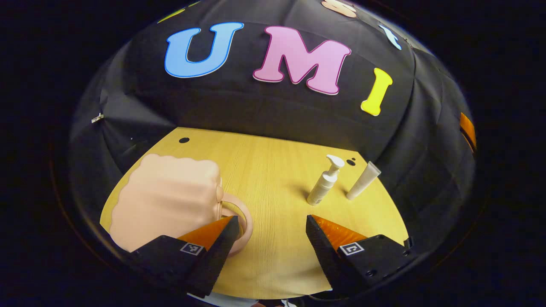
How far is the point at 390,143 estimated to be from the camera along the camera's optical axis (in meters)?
0.737

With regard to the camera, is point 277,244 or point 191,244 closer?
point 191,244

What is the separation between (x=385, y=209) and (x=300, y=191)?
42.3cm

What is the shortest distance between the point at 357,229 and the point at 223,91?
0.789 meters

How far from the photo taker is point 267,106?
0.579 meters

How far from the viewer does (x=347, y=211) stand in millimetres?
405

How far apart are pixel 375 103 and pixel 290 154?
56.5cm

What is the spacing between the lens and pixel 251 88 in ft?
1.666

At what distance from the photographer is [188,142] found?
569 mm

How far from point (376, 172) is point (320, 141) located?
1.409 feet

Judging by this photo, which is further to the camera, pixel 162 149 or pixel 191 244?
pixel 162 149

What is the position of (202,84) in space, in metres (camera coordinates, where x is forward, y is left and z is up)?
(0.460, 0.317, 0.355)

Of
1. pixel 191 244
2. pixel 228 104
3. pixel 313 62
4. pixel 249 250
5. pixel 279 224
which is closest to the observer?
pixel 191 244

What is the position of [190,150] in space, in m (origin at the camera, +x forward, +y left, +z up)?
(0.527, 0.379, 0.030)

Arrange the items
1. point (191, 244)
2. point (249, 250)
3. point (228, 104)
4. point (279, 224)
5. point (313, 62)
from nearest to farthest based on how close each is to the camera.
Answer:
point (191, 244) → point (249, 250) → point (279, 224) → point (313, 62) → point (228, 104)

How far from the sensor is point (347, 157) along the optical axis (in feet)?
2.409

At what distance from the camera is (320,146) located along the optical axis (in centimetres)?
76.6

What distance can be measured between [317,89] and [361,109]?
269 mm

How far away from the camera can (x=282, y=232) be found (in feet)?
1.030

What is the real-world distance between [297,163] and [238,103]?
40.1 cm

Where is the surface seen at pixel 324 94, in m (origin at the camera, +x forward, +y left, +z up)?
(0.529, -0.214, 0.308)

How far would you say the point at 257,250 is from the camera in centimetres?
25.7

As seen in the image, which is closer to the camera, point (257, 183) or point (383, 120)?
point (257, 183)
